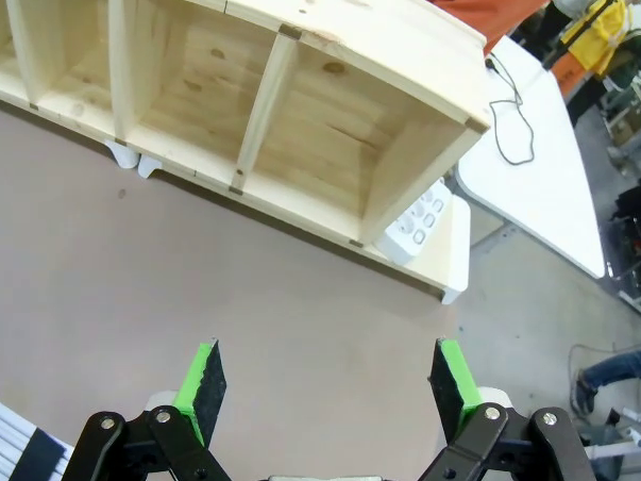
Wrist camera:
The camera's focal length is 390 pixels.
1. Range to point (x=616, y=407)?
roughly 196.6cm
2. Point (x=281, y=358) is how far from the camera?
roughly 51.1cm
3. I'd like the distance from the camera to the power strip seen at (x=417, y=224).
roughly 58.4cm
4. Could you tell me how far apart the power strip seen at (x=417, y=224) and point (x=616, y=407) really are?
roughly 267.6cm
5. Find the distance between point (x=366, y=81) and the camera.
roughly 53.1cm
